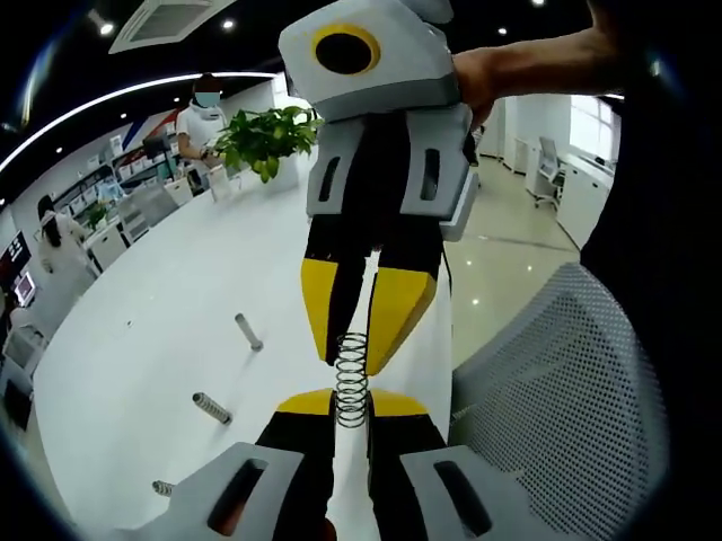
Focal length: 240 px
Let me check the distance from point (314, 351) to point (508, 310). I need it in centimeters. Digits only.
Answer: 142.9
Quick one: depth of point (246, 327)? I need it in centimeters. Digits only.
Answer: 25.4
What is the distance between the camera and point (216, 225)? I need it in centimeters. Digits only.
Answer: 62.8
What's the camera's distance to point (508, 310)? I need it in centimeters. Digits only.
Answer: 127.7
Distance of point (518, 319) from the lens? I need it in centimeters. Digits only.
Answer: 16.6
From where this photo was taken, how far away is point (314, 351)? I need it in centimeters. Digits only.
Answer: 27.3
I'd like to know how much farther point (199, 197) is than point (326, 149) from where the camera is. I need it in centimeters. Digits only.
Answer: 90.9
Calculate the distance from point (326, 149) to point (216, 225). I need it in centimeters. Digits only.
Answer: 66.3
